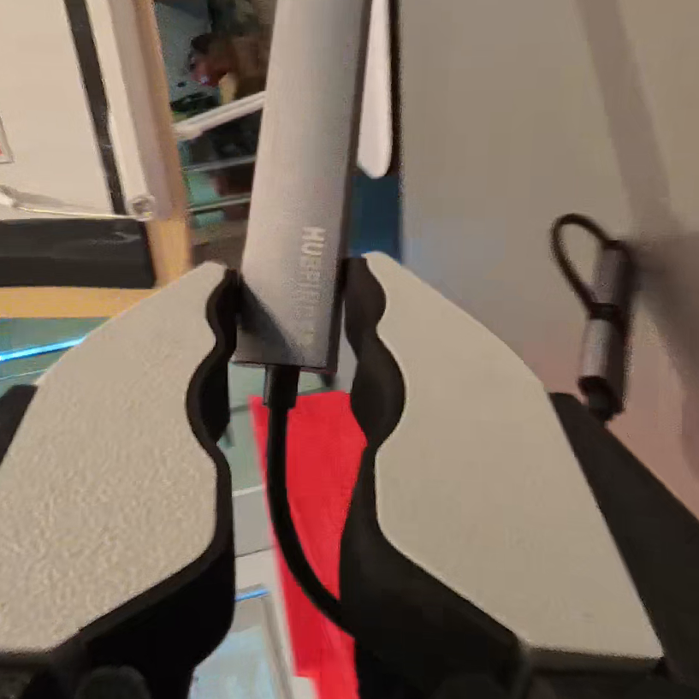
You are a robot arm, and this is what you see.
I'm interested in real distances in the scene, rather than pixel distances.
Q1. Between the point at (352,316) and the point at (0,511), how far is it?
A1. 64 mm.

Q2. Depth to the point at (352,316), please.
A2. 120 mm.

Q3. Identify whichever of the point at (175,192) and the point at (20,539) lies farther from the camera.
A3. The point at (175,192).

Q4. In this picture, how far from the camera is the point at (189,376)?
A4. 94 mm.

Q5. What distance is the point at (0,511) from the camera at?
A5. 73 mm.

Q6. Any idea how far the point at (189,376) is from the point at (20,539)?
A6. 31 mm.

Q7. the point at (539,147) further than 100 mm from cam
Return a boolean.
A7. True

